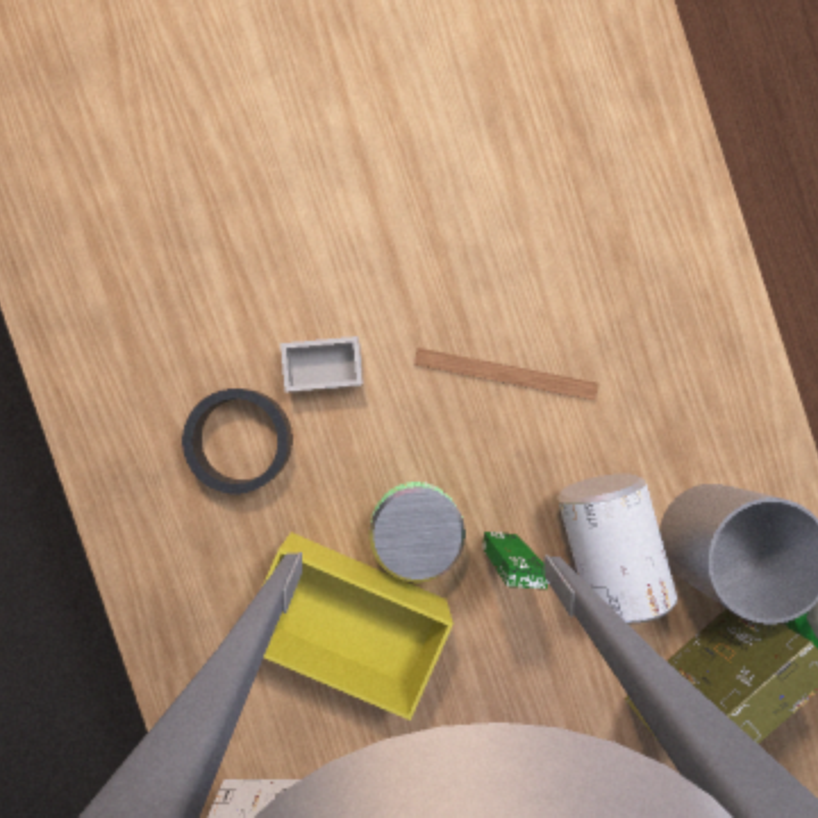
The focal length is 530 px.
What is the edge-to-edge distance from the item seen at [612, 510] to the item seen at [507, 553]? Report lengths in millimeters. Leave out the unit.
38
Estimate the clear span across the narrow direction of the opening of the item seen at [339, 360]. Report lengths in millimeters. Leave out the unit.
34
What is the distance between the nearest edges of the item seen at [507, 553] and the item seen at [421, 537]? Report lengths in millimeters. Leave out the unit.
22
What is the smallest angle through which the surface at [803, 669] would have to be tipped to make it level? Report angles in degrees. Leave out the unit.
1
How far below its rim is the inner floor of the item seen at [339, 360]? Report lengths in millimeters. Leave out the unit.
20
